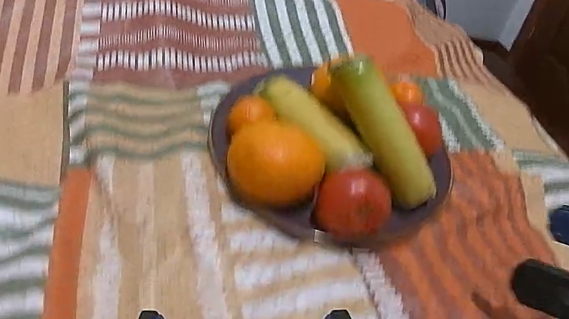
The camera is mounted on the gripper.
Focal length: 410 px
Operator: How far is the large orange near (273, 163) from where the picture was taken? Tell me briefly.
Robot: Approximately 9.7 in.
Operator: Please check if the large orange near (273, 163)'s width goes beyond 4 in. Return a boolean.
Robot: false
Operator: depth from camera for the dark plate
Answer in a sentence.
Robot: The camera is 10.3 in from the dark plate.
Operator: Checking: how far is the patchwork striped cloth from my camera right now? Tell me briefly.
Robot: Somewhere near 10.4 in.
